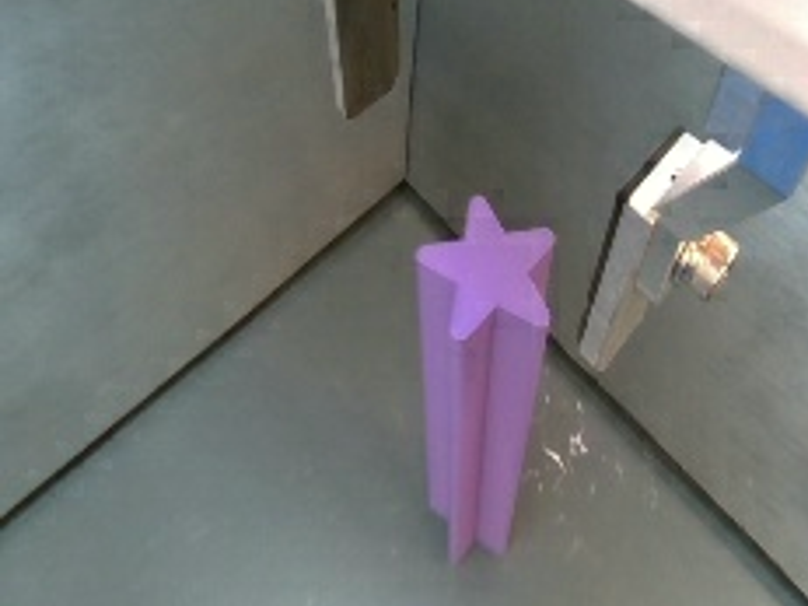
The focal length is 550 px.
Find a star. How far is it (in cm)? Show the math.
Position in the image: (491, 267)
Edge pixels: (433, 272), (551, 256)
Apparent size = √((551 − 433)² + (272 − 256)²) = 119 px
Actual size ≈ 3.7 cm
Depth = focal length × actual size ÷ apparent size = 550 × 3.7 ÷ 119 = 17.1 cm
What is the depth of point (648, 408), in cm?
29.3
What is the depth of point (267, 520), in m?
0.286
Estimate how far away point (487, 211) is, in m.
0.176
